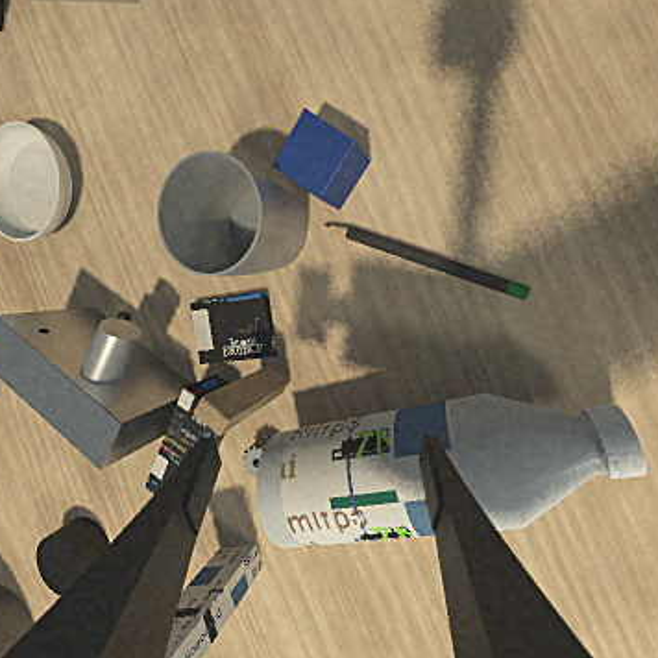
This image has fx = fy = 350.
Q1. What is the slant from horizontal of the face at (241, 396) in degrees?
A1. 90

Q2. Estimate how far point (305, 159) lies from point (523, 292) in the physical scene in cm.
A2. 13.3

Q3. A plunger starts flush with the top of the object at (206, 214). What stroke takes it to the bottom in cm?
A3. 5.4

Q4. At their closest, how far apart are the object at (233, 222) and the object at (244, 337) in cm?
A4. 1.3

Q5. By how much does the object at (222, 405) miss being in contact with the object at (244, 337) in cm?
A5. 0.5

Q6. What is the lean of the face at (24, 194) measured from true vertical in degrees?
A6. 90

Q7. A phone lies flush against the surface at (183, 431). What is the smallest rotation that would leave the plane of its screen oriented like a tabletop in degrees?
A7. 0

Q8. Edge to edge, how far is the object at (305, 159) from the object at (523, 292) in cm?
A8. 0.9

